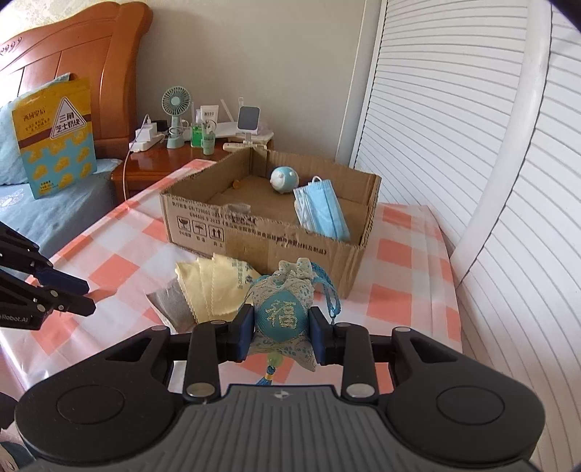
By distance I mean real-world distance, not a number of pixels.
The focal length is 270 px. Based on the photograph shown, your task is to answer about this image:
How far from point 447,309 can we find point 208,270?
0.299 meters

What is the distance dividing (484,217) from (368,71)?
31.27 inches

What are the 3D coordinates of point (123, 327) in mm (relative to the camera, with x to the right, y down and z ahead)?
(-166, 82, 238)

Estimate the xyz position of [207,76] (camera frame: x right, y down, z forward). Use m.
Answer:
(-0.280, -0.641, 0.832)

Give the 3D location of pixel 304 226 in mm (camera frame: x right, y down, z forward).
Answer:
(27, -29, 340)

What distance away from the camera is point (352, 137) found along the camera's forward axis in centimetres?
99.6

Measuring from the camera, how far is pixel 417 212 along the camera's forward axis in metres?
0.499

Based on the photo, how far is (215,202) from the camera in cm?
41.2

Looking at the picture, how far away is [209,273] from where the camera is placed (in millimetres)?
284

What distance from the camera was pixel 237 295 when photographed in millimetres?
272

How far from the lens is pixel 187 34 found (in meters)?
0.710

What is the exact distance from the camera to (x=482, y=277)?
32.5 centimetres

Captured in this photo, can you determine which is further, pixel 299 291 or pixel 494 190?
pixel 494 190

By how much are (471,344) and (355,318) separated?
0.231 meters

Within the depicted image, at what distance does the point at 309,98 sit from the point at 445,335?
0.939 meters

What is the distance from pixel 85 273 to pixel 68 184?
527 mm

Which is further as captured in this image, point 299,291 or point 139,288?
point 139,288

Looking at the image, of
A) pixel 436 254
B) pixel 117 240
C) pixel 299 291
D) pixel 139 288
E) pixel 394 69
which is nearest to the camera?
pixel 299 291

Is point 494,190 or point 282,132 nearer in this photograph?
point 494,190

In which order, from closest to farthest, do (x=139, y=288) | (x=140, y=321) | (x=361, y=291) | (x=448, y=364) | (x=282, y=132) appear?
1. (x=448, y=364)
2. (x=140, y=321)
3. (x=139, y=288)
4. (x=361, y=291)
5. (x=282, y=132)

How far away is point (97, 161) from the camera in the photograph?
74.4 cm

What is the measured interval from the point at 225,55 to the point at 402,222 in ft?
2.786

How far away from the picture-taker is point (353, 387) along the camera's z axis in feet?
0.205
